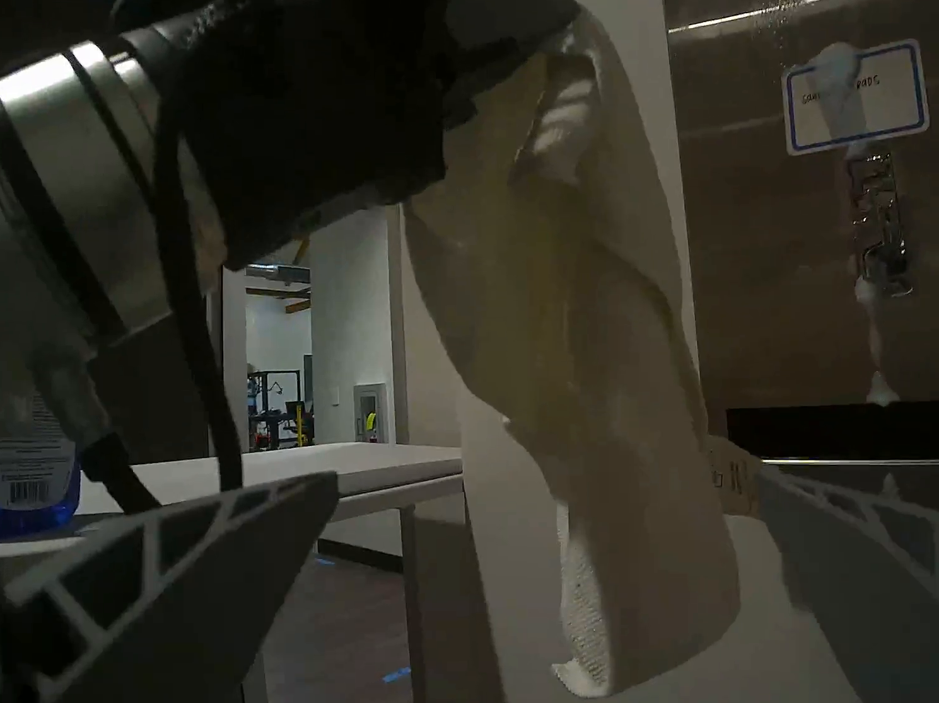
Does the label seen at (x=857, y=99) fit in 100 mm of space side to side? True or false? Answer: true
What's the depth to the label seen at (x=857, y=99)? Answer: about 357 mm
